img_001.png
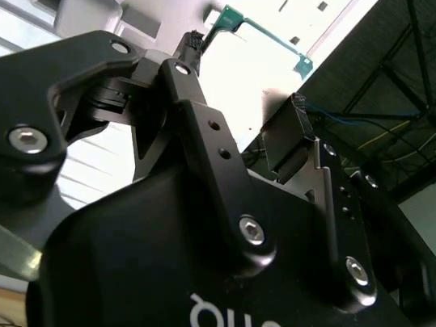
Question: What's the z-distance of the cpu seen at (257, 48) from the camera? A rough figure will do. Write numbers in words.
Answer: Fourteen centimetres.

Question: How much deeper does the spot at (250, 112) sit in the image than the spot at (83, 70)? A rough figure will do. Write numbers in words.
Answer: Seven centimetres.

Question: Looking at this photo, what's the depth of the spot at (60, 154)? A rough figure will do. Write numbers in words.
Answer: Six centimetres.

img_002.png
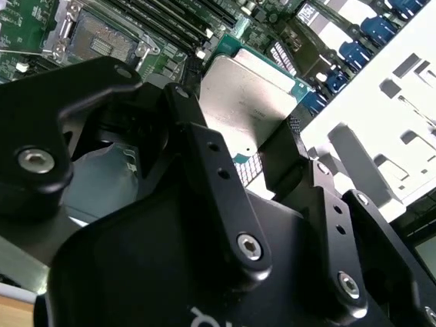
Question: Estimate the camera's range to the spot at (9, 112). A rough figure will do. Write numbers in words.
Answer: Seven centimetres.

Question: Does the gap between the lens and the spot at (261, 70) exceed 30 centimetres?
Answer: No.

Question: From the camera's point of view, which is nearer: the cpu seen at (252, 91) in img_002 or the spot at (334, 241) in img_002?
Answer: The spot at (334, 241) in img_002.

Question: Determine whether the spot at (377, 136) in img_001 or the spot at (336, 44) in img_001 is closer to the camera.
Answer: The spot at (336, 44) in img_001.

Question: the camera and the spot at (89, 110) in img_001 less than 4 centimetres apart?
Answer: No.

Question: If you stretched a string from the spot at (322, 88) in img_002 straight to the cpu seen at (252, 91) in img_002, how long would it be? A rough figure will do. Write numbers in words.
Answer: Eleven centimetres.

